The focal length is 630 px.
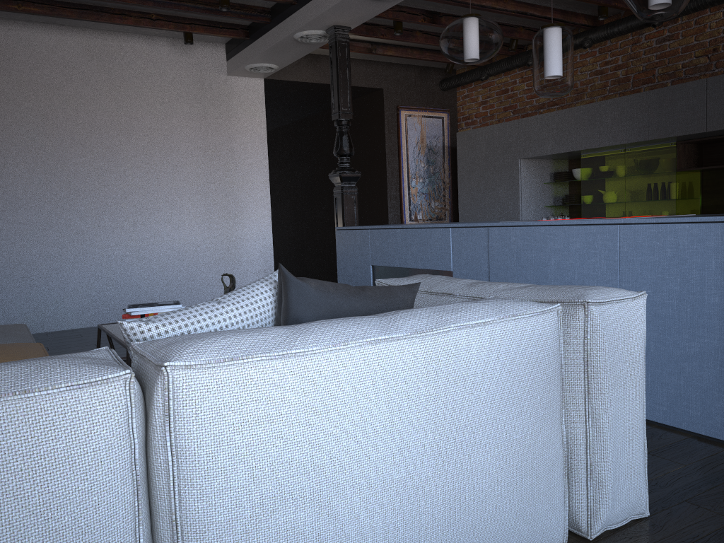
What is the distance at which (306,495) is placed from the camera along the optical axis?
119 centimetres

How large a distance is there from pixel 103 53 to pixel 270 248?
96.3 inches

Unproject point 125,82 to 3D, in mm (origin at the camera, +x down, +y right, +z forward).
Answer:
(-1818, -2225, 5899)

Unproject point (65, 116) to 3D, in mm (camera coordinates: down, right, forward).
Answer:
(-1436, -2675, 5654)

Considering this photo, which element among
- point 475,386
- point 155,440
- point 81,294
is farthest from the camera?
point 81,294

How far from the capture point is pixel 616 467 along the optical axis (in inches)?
66.7

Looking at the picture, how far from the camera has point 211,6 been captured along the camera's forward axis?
5.10 m

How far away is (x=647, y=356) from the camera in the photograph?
256 centimetres

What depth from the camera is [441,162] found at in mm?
7813

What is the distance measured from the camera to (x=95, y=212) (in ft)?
19.1

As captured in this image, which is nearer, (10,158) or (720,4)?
(720,4)

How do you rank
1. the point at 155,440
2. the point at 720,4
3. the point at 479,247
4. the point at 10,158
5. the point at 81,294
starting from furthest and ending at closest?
the point at 81,294 → the point at 10,158 → the point at 720,4 → the point at 479,247 → the point at 155,440

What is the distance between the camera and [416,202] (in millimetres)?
7649

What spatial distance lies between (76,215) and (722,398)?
533 cm

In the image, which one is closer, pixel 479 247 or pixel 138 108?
pixel 479 247

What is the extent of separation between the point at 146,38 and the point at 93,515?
585 cm

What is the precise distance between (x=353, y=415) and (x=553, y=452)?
2.04ft

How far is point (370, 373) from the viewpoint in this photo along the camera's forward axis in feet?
4.26

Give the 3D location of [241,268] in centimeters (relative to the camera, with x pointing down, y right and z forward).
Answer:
(-8, -127, 659)

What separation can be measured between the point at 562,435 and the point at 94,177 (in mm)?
5307

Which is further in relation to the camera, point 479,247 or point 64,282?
point 64,282

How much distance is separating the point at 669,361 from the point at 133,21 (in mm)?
4895

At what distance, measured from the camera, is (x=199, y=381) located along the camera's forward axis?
112 centimetres
